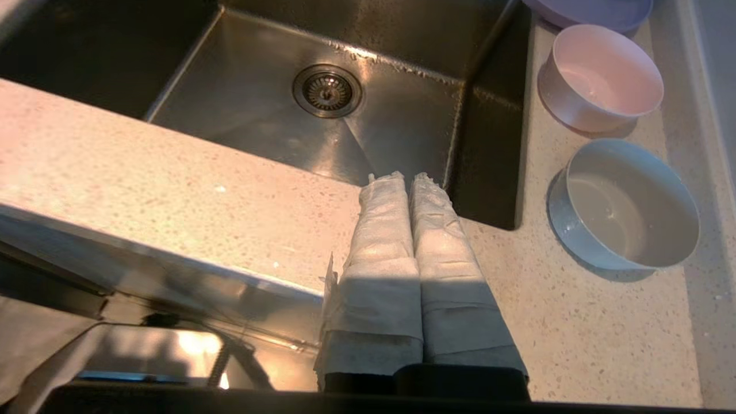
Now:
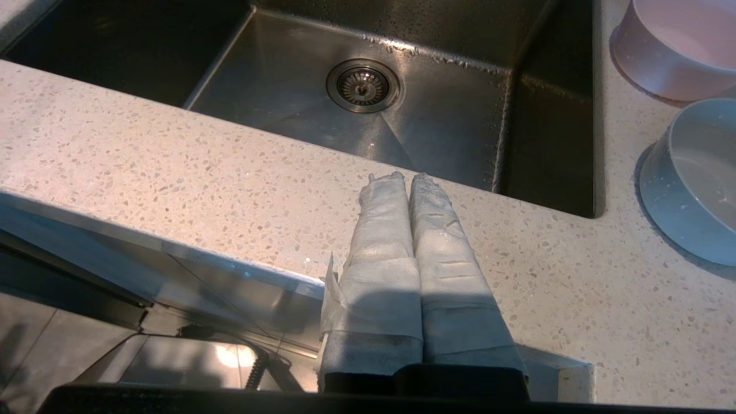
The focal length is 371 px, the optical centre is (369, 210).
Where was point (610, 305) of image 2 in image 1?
[518, 301]
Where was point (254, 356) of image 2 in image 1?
[219, 343]
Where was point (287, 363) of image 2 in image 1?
[251, 349]
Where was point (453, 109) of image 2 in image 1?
[411, 117]
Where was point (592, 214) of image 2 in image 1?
[512, 226]
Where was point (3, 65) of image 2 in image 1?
out of view
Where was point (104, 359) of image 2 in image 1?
[67, 349]
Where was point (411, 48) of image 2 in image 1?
[374, 56]
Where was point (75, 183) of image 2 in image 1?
[66, 196]
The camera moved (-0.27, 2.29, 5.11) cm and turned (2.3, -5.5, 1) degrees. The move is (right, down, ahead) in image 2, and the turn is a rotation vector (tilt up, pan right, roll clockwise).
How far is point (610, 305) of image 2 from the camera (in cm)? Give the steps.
Match in image 1: (518, 301)
Lens distortion: small
With the camera's turn undone = (518, 301) rotated by (-2.3, 5.5, -1) degrees = (565, 318)
Parallax in x = 565 - 610 = -45 px
Pixels from centre = 565 - 369 = 196 px
Depth = (focal length × move right - pixels from centre × move ahead) / parallax = (371 × (-0.27) - 196 × 5.11) / (-45) = (-100.17 - 1001.56) / (-45) = -1101.73 / (-45) = 24.5 cm
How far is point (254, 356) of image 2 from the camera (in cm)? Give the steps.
Match in image 1: (219, 343)
Lens distortion: small
With the camera's turn undone = (219, 343) rotated by (-2.3, 5.5, -1) degrees = (259, 358)
Parallax in x = 259 - 254 = 5 px, too small to triangulate
Depth by eye ≈ 75.8 cm
